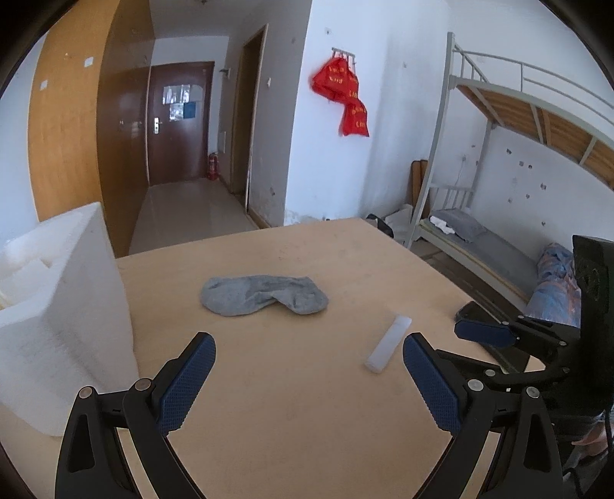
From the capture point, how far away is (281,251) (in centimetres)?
42.7

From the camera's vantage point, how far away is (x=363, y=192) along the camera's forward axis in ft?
6.285

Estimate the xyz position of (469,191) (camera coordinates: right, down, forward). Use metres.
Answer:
(1.488, -0.694, 1.723)

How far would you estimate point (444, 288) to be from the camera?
1.285ft

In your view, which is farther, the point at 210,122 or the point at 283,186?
the point at 210,122

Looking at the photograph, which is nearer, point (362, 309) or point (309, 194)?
point (362, 309)

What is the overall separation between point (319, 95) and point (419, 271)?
54.88 inches

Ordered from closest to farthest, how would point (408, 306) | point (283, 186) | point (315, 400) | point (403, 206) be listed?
1. point (315, 400)
2. point (408, 306)
3. point (283, 186)
4. point (403, 206)

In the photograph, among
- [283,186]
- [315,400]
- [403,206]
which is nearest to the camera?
[315,400]

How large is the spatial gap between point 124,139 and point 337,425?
240.8 cm

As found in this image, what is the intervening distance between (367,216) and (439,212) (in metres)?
0.660

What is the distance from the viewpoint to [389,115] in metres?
1.574

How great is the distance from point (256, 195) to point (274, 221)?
1.439 feet

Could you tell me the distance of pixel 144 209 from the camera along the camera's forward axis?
88.40 inches

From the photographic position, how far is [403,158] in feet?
6.303

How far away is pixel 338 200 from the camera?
183.0 cm

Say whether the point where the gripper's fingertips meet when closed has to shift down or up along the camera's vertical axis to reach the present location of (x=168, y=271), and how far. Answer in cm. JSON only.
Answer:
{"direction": "up", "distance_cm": 2.7}

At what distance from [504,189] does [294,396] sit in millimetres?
2302

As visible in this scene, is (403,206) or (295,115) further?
(403,206)

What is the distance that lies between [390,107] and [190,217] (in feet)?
7.019

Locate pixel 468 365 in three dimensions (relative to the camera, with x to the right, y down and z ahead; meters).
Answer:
(0.098, 0.061, 0.111)

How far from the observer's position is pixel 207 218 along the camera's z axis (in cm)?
217.8

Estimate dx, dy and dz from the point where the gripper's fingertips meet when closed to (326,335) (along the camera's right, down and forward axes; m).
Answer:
(0.023, 0.049, 0.149)

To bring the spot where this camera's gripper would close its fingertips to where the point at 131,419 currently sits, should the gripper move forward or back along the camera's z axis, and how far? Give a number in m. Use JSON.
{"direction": "back", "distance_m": 0.086}

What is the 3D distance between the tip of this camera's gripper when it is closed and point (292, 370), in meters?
0.128

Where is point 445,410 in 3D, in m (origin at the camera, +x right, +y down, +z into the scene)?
(0.049, 0.051, 0.062)

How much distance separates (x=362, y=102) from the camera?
1401 mm
